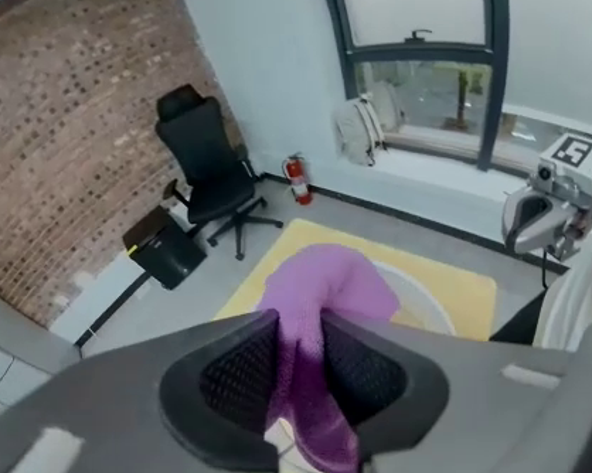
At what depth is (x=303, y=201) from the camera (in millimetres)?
1841

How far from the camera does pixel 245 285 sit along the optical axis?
619 mm

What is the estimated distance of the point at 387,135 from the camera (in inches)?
55.16

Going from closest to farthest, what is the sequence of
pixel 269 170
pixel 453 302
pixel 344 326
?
pixel 344 326 → pixel 453 302 → pixel 269 170

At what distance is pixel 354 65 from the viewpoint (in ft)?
3.666

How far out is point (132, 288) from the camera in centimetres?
169.3

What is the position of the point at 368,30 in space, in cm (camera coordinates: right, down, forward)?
(44.5, -120.4, 87.6)

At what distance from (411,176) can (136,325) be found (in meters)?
2.329

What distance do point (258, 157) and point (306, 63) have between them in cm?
121.4

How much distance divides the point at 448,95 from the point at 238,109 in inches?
67.00

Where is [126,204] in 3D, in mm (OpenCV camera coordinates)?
(-1368, -216, 1445)

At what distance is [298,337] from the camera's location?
0.094m

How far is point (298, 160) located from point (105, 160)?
1.487 metres

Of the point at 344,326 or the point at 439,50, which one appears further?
the point at 439,50

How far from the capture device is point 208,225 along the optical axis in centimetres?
201.6

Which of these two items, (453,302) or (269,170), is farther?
(269,170)

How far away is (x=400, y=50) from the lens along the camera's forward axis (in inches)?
33.97
